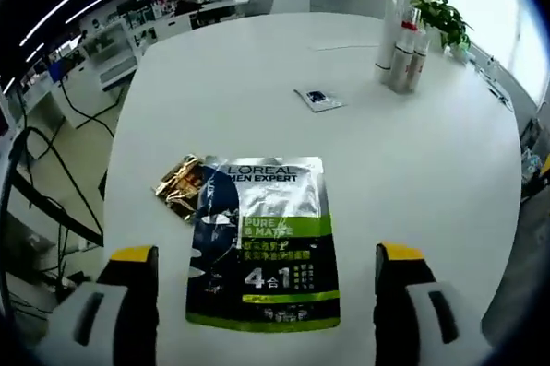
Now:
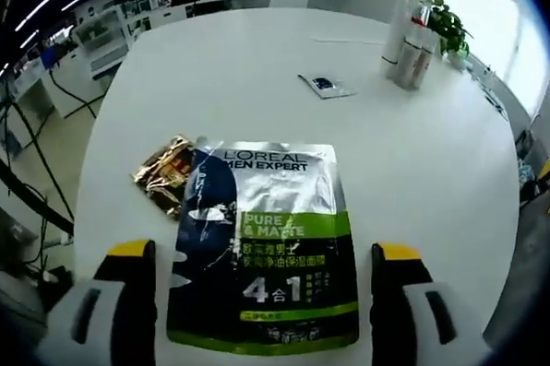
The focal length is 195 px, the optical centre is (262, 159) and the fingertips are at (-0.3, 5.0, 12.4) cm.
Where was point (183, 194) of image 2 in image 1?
[196, 203]
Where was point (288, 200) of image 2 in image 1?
[280, 206]
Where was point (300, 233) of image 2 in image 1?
[289, 233]
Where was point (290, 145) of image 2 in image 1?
[283, 158]
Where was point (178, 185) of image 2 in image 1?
[192, 196]
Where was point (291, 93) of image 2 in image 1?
[286, 108]
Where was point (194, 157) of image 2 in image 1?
[204, 172]
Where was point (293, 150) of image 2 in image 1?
[286, 163]
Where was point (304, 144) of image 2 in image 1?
[297, 157]
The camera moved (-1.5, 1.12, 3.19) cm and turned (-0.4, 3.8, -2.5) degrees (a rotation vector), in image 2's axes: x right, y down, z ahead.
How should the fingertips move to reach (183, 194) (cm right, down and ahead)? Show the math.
In image 1: (196, 203)
Lens distortion: small
With the camera's turn undone = (196, 203) rotated by (0.4, -3.8, 2.5) degrees = (179, 199)
Shift in y = 199 - 194 = 5 px, too small to triangulate
Estimated depth ≈ 13.7 cm
Right of the camera ≈ -6.0 cm
Down from the camera ≈ 2.6 cm
Offset = (right, down, depth) - fingertips = (-6.0, 2.6, 13.7) - (-0.3, 5.0, 12.4) = (-5.7, -2.4, 1.3) cm
Is that point where the fingertips would close? no
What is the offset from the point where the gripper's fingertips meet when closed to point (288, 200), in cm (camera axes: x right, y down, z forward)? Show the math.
In image 1: (280, 206)
Lens distortion: small
With the camera's turn undone = (280, 206) rotated by (0.4, -3.8, 2.5) degrees = (265, 205)
Shift in x = 265 - 288 = -23 px
Pixels from centre = 265 - 262 = 3 px
Depth = (focal length * move right - pixels from centre * move ahead) / shift = (195 * (-1.5) - 3 * 3.19) / (-23) = (-292.5 - 9.57) / (-23) = -302.07 / (-23) = 13.1 cm
Right of the camera = (x - centre x) * depth / focal length = (288 - 262) * 13.1 / 195 = 1.7 cm
Down from the camera = (y - centre y) * depth / focal length = (200 - 159) * 13.1 / 195 = 2.8 cm
Offset = (right, down, depth) - fingertips = (1.7, 2.8, 13.1) - (-0.3, 5.0, 12.4) = (2.0, -2.2, 0.7) cm
Is that point where the fingertips would close? no
